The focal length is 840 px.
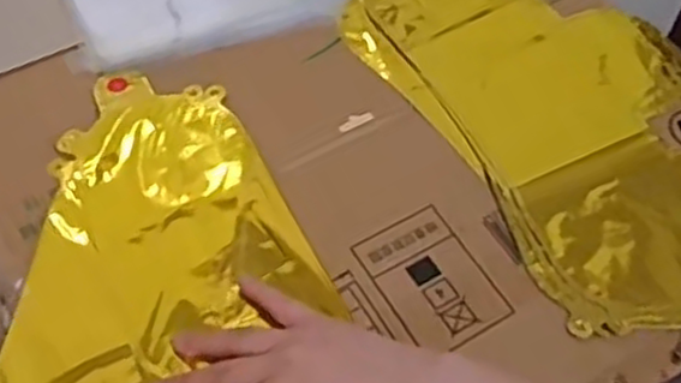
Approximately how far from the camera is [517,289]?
0.543 metres

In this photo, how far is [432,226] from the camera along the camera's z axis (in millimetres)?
565

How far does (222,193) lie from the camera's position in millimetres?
560

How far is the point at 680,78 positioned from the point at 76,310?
18.88 inches

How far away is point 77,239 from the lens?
0.547m

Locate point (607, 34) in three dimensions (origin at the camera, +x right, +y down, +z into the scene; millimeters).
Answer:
(213, -126, 671)

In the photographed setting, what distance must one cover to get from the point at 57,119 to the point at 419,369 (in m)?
0.319

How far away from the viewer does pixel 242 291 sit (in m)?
0.530

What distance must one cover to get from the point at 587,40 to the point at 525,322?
0.258 m

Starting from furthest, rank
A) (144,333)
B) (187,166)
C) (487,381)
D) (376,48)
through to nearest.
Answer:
(376,48), (187,166), (144,333), (487,381)

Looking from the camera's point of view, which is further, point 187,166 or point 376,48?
point 376,48

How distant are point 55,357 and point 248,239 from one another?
134 mm

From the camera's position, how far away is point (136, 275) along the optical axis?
53.6 centimetres

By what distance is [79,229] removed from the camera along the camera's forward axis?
0.552 metres

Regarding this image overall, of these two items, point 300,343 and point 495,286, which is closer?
point 300,343

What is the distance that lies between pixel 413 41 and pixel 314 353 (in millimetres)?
301

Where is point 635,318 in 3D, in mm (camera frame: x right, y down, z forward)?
(184, 79, 536)

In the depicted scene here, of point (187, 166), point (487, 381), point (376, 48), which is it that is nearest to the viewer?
point (487, 381)

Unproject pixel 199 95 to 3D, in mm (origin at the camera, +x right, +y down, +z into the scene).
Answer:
(-104, -71, 618)

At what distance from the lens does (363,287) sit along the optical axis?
0.539 meters

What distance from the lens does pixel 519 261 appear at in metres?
0.555

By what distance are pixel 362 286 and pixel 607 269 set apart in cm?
16.1
